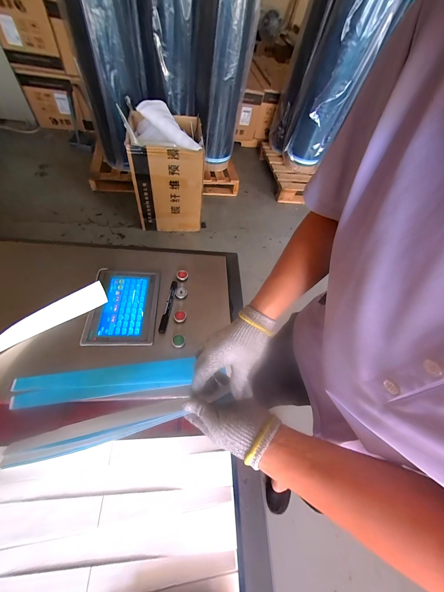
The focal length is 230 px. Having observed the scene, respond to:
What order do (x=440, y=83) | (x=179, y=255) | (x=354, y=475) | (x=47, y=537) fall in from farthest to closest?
(x=179, y=255) > (x=47, y=537) > (x=354, y=475) > (x=440, y=83)

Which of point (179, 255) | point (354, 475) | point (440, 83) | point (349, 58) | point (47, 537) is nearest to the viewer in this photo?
point (440, 83)

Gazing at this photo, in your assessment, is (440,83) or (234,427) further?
(234,427)

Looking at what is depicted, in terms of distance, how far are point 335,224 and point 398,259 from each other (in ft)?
0.564

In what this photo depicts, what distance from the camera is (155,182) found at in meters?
1.415

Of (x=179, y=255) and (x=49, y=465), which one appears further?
(x=179, y=255)

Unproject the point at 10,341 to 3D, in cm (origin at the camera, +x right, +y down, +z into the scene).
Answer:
(-40.9, 8.8, 43.8)

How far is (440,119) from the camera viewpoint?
136mm

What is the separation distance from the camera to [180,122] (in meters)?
1.543

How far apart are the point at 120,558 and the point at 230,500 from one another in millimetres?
171

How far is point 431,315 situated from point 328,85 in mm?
2479

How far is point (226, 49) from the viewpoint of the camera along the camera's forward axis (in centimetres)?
147.9

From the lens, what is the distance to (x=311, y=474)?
24.9cm

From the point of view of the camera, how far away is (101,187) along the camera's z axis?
1.928 metres

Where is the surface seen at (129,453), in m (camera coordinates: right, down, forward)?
(-0.157, 0.269, 0.387)

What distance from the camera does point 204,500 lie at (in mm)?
363

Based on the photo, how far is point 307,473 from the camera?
25.1 cm

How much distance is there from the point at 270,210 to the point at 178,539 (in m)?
2.122

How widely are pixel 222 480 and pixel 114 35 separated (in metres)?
2.273

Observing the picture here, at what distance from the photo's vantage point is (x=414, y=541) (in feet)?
0.650

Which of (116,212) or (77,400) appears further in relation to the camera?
(116,212)

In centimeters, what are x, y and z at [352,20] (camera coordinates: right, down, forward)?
(91.7, -193.3, 159.1)

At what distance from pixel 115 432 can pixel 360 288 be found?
1.254ft
